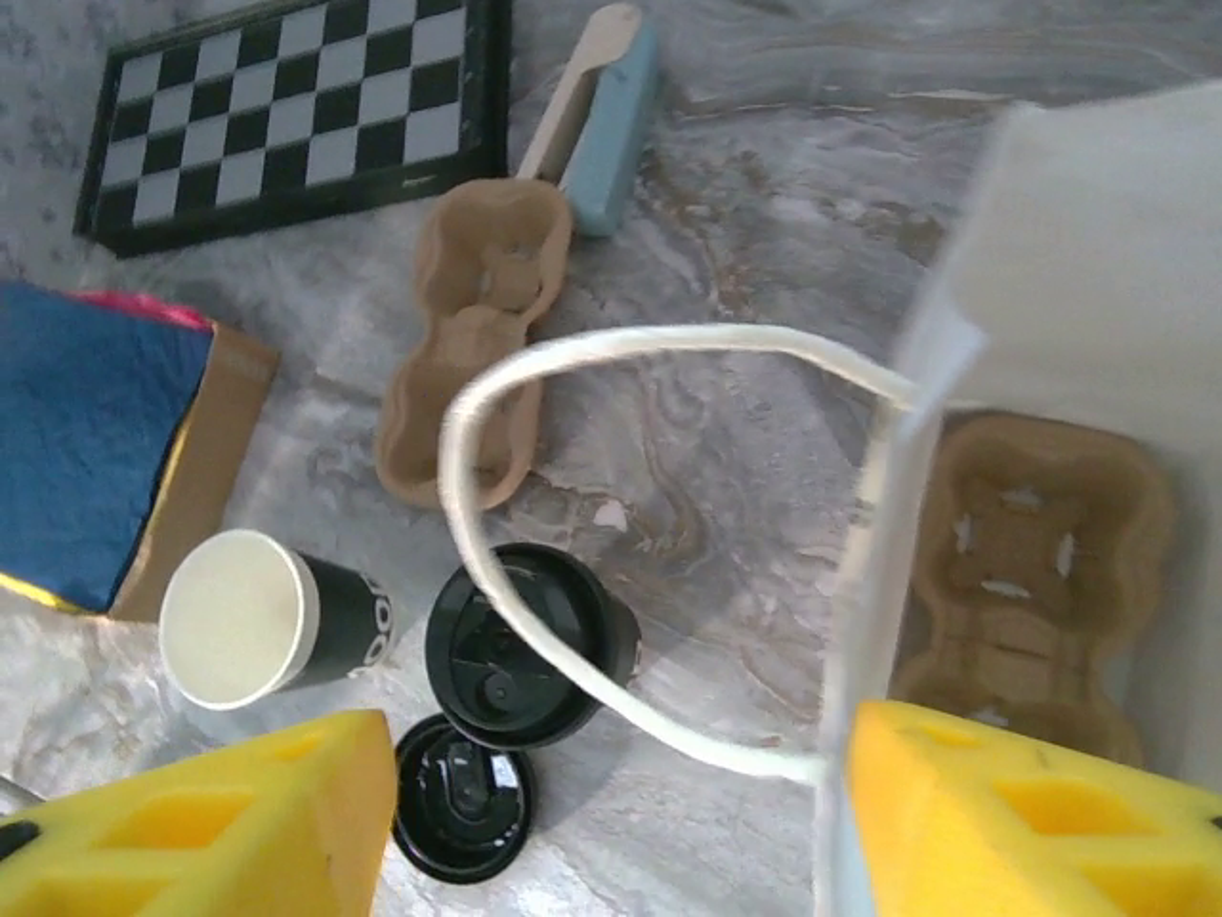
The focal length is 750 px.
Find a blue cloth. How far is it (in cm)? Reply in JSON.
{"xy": [100, 383], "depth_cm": 52.0}
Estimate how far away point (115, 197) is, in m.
0.585
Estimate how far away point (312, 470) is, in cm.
51.4
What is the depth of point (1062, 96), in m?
0.429
